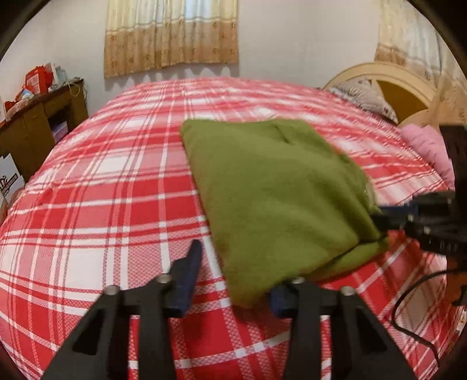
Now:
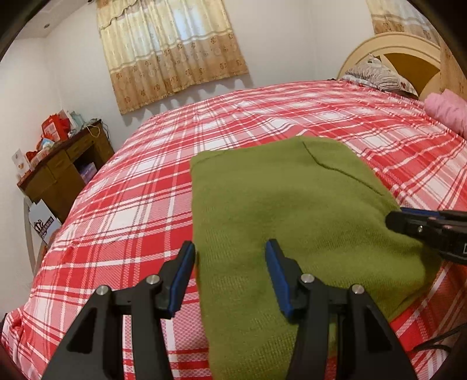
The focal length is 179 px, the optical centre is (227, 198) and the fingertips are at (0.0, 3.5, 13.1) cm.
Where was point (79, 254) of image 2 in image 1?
[60, 195]
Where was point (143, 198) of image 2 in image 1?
[134, 149]
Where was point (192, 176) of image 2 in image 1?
[186, 136]
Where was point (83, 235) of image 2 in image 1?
[64, 177]
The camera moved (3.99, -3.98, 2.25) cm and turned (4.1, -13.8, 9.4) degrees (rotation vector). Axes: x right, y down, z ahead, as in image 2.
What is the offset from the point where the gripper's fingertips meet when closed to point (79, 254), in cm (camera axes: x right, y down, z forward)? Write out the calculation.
In image 1: (60, 195)
Lens distortion: large, but it mostly cancels out here
With the camera's turn undone = (60, 195) rotated by (-4.1, 13.8, -9.4) degrees = (128, 227)
Shift in x = 128 - 79 = 49 px
Pixels from centre = 128 - 227 = -99 px
Depth = (focal length * move right - pixels from centre * move ahead) / shift = (179 * 3.99 - (-99) * 2.25) / 49 = (714.21 - (-222.75)) / 49 = 936.96 / 49 = 19.1 cm
Right of the camera: about -22.5 cm
Down from the camera: about 8.5 cm
From the fingertips = (right, down, depth) - fingertips = (-22.5, 8.5, 19.1) - (0.0, 3.5, 13.1) = (-22.5, 5.0, 6.0) cm
Between the fingers? no
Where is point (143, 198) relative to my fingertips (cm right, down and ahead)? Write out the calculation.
In image 1: (134, 149)
Lens distortion: too large to triangulate
Depth: about 26.5 cm
Right of the camera: about -13.5 cm
Down from the camera: about 0.0 cm
From the fingertips = (right, down, depth) - fingertips = (-13.5, 0.0, 26.5) - (0.0, 3.5, 13.1) = (-13.5, -3.5, 13.4) cm
Between the fingers? no
